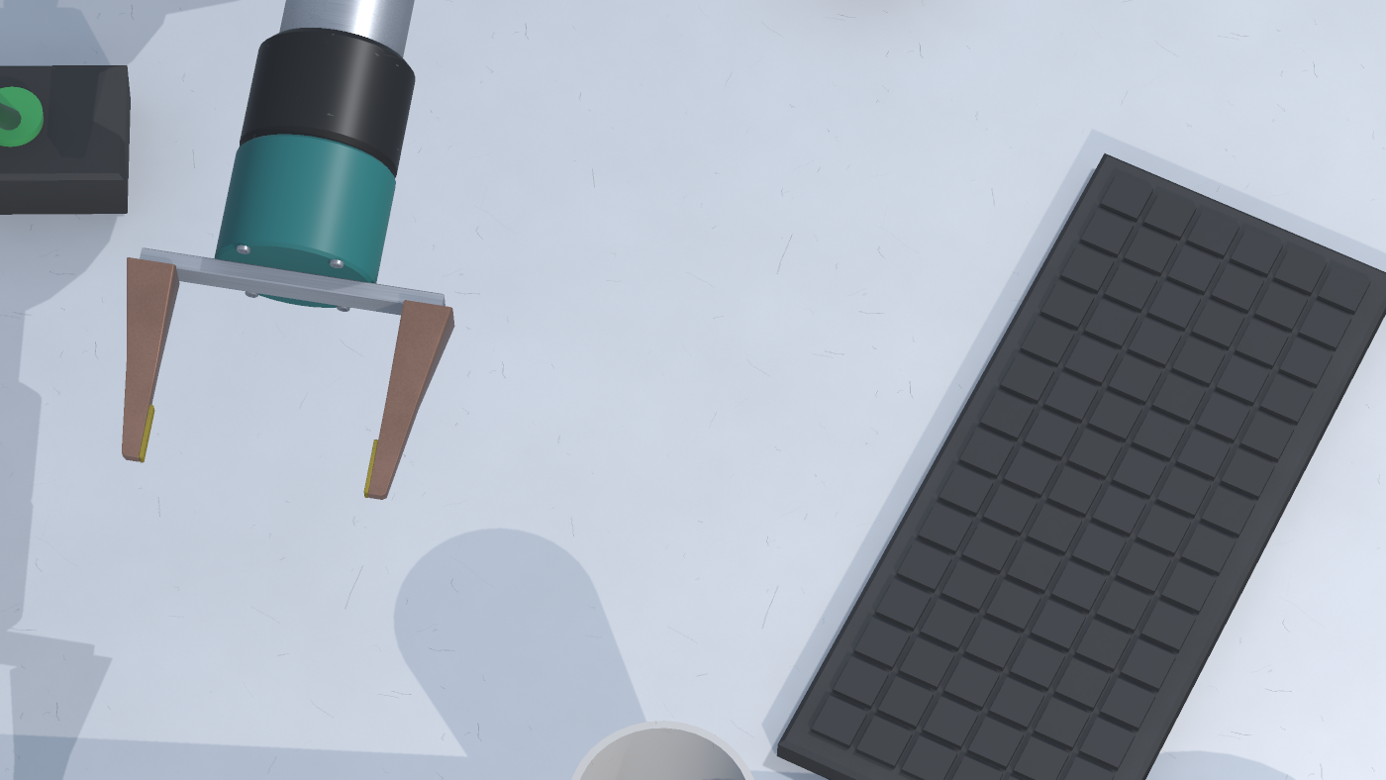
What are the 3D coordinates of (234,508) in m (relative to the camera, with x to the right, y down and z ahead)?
(-0.179, 0.046, 2.422)

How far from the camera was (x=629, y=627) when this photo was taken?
2.399 m

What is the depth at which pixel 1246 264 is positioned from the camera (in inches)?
97.22

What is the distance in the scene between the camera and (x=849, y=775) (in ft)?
7.725

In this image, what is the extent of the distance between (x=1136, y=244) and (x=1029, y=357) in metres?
0.068

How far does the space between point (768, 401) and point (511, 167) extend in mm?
150

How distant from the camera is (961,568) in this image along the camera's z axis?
94.33 inches

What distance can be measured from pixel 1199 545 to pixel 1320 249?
0.486 feet

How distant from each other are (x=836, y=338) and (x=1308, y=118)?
22.2 centimetres

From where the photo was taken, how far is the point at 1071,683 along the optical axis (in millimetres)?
2372

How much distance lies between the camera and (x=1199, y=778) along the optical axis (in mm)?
2371

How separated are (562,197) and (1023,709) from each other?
29.9 centimetres

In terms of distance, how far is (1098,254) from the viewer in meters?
2.470

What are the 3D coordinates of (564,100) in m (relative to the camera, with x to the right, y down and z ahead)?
(-0.052, -0.118, 2.522)

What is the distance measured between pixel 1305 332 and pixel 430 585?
1.186 feet

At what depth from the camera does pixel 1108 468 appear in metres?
2.420

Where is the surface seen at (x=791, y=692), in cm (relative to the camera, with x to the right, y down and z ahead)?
(3.8, 11.6, 238.6)

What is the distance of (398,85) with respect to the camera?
2.256 metres
